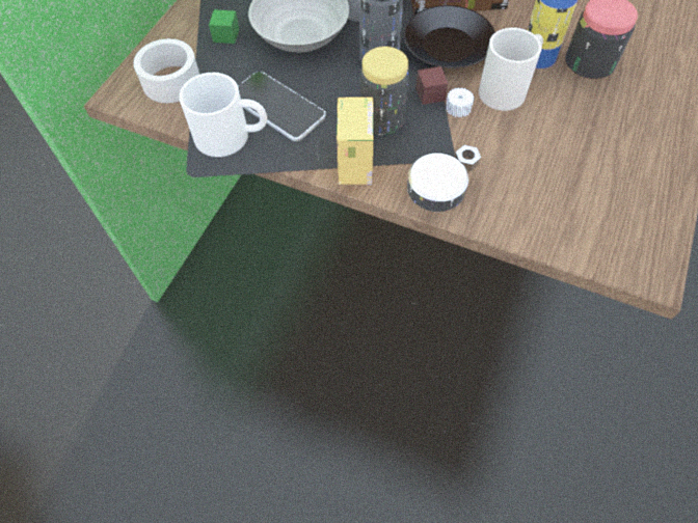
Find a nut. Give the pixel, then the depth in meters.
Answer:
(470,154), 0.905 meters

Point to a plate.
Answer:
(449, 36)

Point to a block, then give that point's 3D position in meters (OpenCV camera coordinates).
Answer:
(431, 85), at (0.128, -0.274, 0.934)

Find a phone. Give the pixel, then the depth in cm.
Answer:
[282, 106], 95.7 cm

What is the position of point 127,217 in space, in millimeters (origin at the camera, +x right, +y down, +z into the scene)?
(-524, -104, 1418)

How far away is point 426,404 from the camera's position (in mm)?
1541

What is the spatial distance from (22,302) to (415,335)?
1.11 metres

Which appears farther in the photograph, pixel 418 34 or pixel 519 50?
pixel 418 34

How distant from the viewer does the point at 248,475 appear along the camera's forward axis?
1458 millimetres

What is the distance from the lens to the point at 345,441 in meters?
1.50

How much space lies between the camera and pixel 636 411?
5.004ft

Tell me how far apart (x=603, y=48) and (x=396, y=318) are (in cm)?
91.8

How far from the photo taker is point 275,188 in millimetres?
1893

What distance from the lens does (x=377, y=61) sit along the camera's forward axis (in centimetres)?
84.8

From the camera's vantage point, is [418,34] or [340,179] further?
[418,34]

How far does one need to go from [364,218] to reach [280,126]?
0.91 m

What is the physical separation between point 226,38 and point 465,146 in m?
0.46

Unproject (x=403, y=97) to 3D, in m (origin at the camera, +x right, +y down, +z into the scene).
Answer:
(0.080, -0.241, 0.878)

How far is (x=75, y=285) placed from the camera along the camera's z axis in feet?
5.66

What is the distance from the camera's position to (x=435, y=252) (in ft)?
5.80
